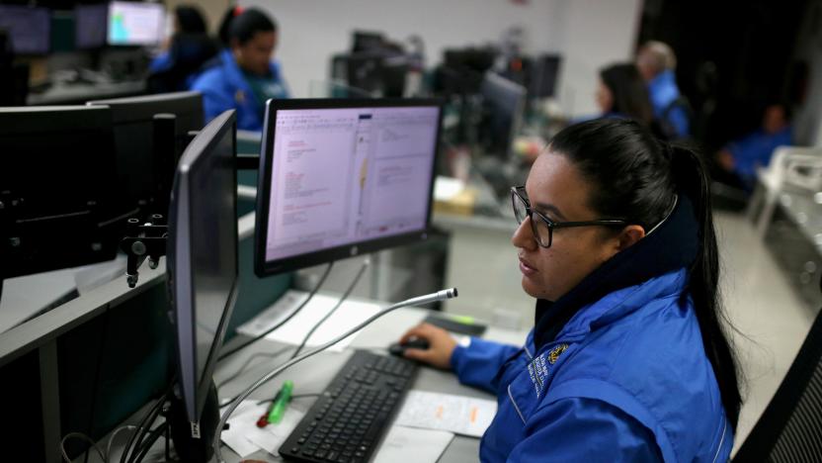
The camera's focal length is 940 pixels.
* **larger camera distance the paper on desk at (309, 320) or the eyeglasses:** The paper on desk
* **longest side of the eyeglasses:** 142 millimetres
